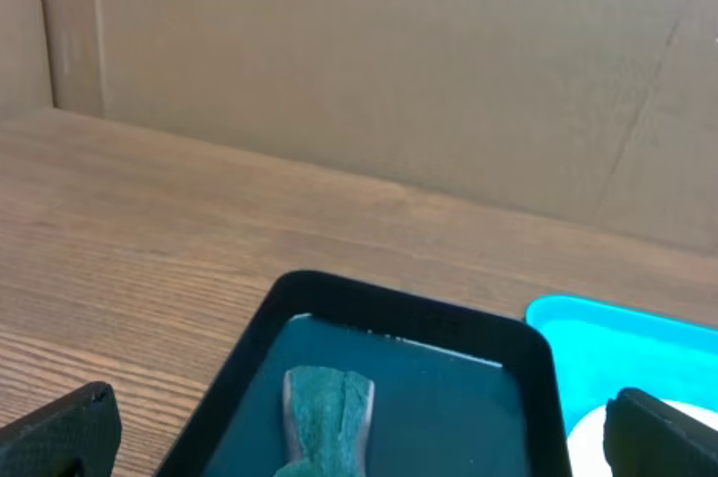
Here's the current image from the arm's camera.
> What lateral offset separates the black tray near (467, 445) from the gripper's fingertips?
Right: 6.0 centimetres.
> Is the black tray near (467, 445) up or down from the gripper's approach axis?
Down.
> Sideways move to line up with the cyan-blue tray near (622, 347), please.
Right: 20.6 centimetres.
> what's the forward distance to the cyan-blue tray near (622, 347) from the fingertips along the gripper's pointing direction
Approximately 24.9 centimetres.
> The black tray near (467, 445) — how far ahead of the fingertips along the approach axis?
Approximately 13.8 centimetres.
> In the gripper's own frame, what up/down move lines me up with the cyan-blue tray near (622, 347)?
Down: 18.8 centimetres.
